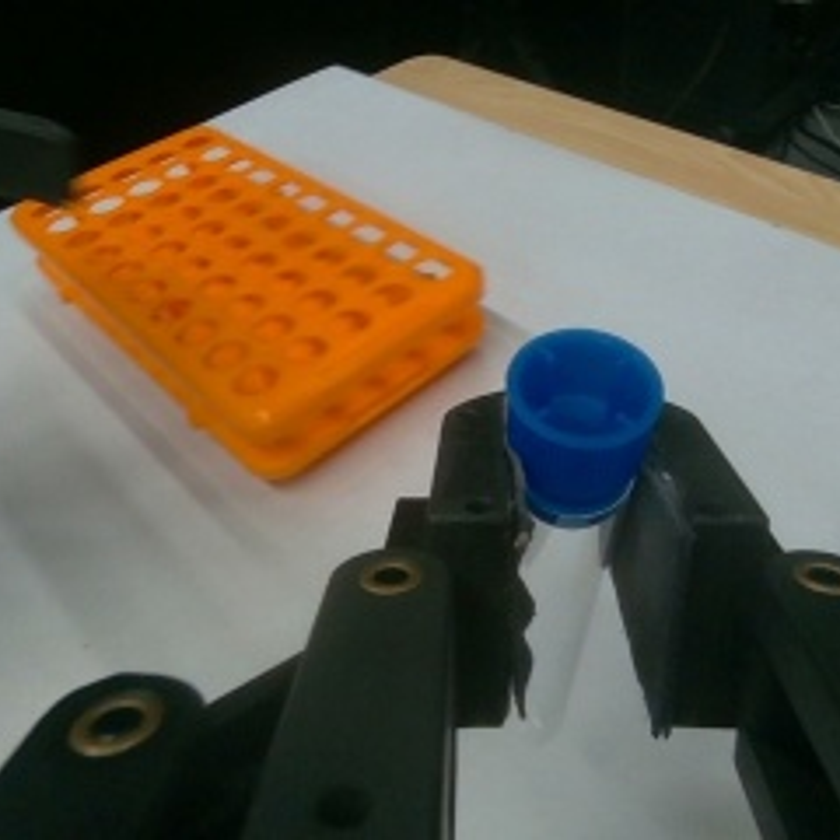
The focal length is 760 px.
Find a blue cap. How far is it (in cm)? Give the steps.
Location: (586, 390)
Endpoints: (586, 330), (586, 523)
Apparent size = 523 - 330 = 193 px
Real size ≈ 2.2 cm
Distance from the camera = focal length · real size / apparent size = 760 · 2.2 / 193 = 8.7 cm
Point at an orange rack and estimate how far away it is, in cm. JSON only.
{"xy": [292, 309], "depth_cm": 31.7}
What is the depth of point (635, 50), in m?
1.49
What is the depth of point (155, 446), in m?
0.34
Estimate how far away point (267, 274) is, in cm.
33.8
